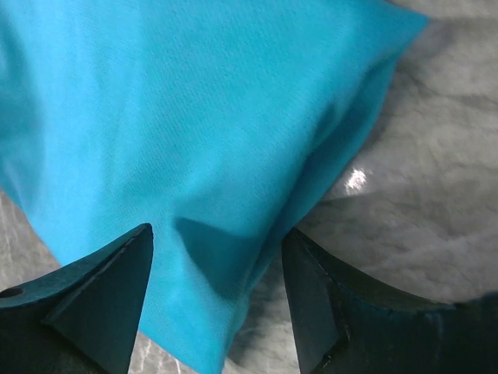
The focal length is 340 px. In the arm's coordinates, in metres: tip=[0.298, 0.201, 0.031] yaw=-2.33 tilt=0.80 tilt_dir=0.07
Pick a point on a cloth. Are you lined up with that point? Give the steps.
Cloth: at (199, 112)
Going straight down, the gripper lands at: (216, 232)
Gap right in the picture: about -0.001 m
Gap up in the picture: about 0.052 m
Picture right, in the arm's axes = (cos(yaw), sin(yaw)) = (cos(-2.33), sin(-2.33)) = (-0.688, -0.725)
Picture up, in the arm's axes = (-sin(yaw), cos(yaw)) = (0.725, -0.688)
Move = gap right * picture right + gap up * picture up = -0.001 * (-0.688, -0.725) + 0.052 * (0.725, -0.688) = (0.038, -0.035) m
New position = tip + move = (0.298, 0.201) + (0.038, -0.035) = (0.336, 0.166) m
Distance to move = sqrt(0.038^2 + (-0.035)^2) = 0.052 m
Lined up (within 0.02 m)? 0.052 >= 0.02, so no
